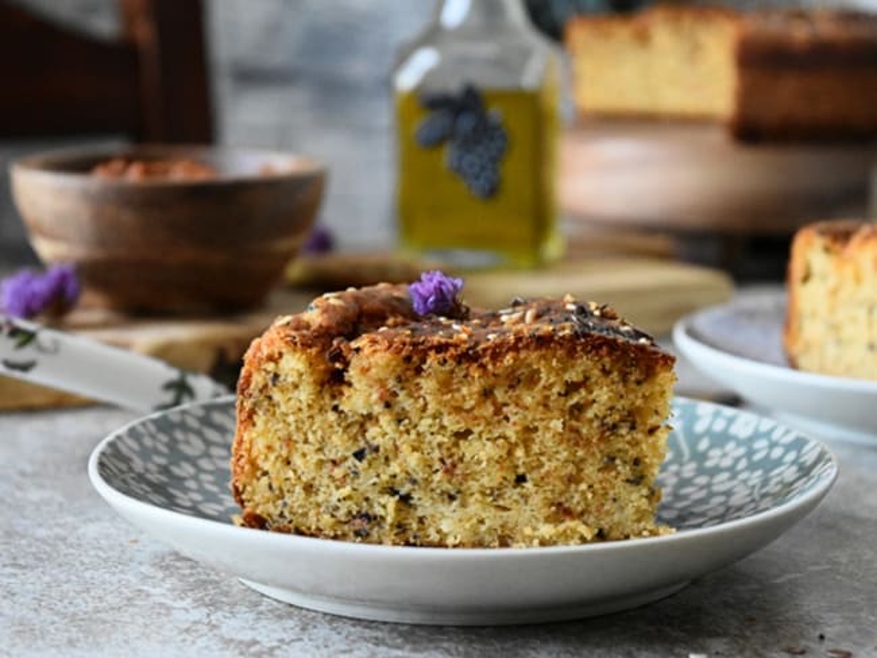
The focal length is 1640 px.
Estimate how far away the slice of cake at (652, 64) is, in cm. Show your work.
Opposite edges: (569, 55), (735, 64)
Actual span ≈ 9.5 cm
Span in the image = sqrt((735 - 569)^2 + (64 - 55)^2) = 166 px
Depth = focal length * actual span / span in the image = 1640 * 9.5 / 166 = 93.9 cm
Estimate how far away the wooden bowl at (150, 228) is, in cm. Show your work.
Opposite edges: (11, 197), (324, 197)
Actual span ≈ 12.5 cm
Span in the image = 324 - 11 = 313 px
Depth = focal length * actual span / span in the image = 1640 * 12.5 / 313 = 65.5 cm
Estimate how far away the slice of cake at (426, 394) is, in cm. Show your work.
Opposite edges: (237, 394), (671, 428)
Actual span ≈ 10.3 cm
Span in the image = sqrt((671 - 237)^2 + (428 - 394)^2) = 435 px
Depth = focal length * actual span / span in the image = 1640 * 10.3 / 435 = 38.8 cm
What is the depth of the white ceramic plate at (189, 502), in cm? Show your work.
Opposite edges: (88, 478), (837, 478)
Actual span ≈ 16.3 cm
Span in the image = 837 - 88 = 749 px
Depth = focal length * actual span / span in the image = 1640 * 16.3 / 749 = 35.7 cm
